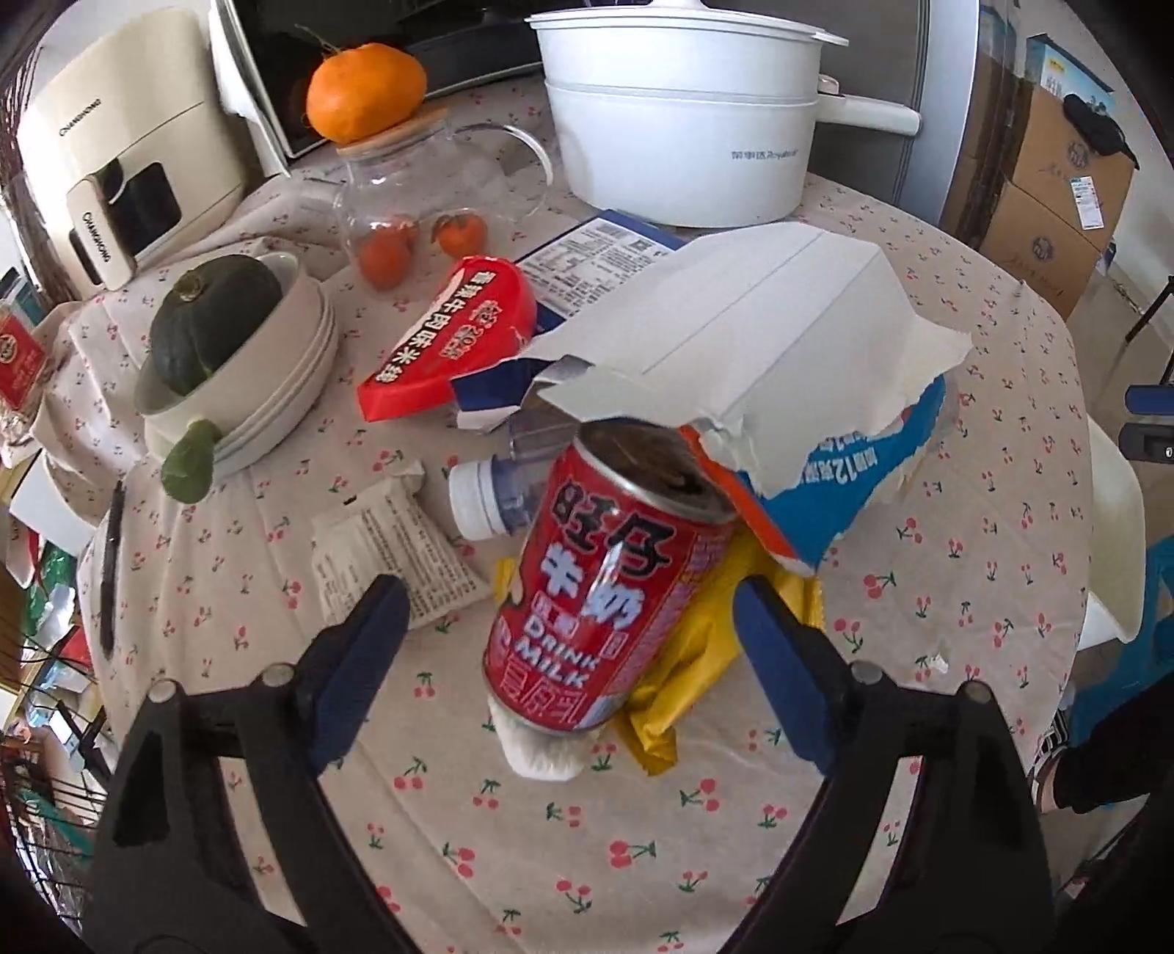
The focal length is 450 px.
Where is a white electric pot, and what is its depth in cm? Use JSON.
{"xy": [682, 118], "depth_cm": 21.7}
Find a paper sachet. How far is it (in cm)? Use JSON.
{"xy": [382, 557], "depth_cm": 17.2}
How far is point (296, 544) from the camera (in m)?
0.206
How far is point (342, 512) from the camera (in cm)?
20.8
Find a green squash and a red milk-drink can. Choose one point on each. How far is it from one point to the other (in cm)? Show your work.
Green squash: at (219, 330), depth ≈ 19.1 cm
Red milk-drink can: at (608, 587), depth ≈ 10.0 cm
Gap across the image ≈ 23.1 cm
Depth gap = 19.1 - 10.0 = 9.1 cm
Distance = sqrt(gap across the image^2 + depth gap^2) = sqrt(23.1^2 + 9.1^2) = 24.8 cm
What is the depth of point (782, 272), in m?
0.126
